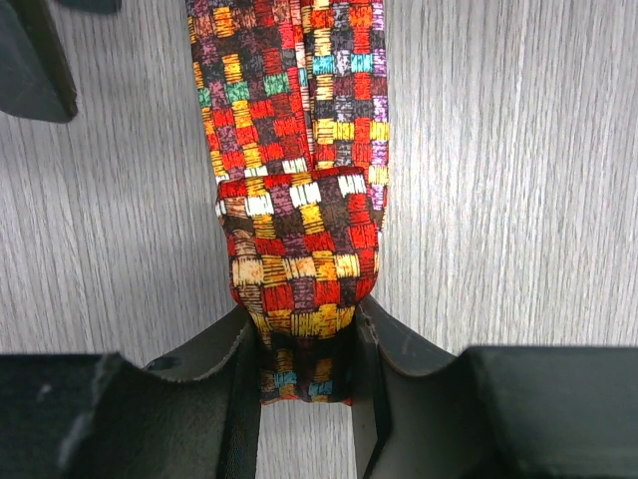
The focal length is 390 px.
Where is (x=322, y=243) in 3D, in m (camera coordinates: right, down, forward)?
(0.001, 0.001, 0.102)

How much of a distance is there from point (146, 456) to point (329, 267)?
2.92 inches

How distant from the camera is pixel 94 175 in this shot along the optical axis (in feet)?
0.468

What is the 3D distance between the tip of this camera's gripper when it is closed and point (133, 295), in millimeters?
69

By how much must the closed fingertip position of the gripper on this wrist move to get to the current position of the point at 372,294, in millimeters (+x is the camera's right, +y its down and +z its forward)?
(24, 3, 4)

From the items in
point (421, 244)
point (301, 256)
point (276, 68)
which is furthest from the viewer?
point (421, 244)

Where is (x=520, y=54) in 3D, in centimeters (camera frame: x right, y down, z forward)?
(7.2, -6.7, 13.8)

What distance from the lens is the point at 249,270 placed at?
99mm

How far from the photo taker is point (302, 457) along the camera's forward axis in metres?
0.166

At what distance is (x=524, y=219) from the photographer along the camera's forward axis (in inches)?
5.88

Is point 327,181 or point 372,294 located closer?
point 327,181

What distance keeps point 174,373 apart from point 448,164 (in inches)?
5.22

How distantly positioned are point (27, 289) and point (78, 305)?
0.066 ft

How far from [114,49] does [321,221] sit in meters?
0.100

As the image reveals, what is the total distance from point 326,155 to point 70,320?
0.119 m

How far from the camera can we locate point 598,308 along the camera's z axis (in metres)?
0.157

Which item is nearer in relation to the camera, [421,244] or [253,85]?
[253,85]

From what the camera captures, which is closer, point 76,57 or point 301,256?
point 301,256

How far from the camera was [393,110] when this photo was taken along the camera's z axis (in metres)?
0.141

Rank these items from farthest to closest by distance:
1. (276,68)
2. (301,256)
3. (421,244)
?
(421,244), (276,68), (301,256)

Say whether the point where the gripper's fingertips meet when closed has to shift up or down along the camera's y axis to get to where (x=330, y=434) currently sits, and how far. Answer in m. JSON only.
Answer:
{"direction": "down", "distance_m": 0.063}

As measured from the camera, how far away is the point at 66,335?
0.154 m

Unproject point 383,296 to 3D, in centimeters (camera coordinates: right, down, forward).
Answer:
(2.5, 2.2, 15.4)

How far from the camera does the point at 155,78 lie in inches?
5.38

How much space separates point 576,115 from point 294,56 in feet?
0.344

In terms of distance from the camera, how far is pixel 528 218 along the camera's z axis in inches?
5.88

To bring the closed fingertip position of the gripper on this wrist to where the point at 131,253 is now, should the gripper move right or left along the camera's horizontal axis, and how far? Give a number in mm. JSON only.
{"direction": "left", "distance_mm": 69}
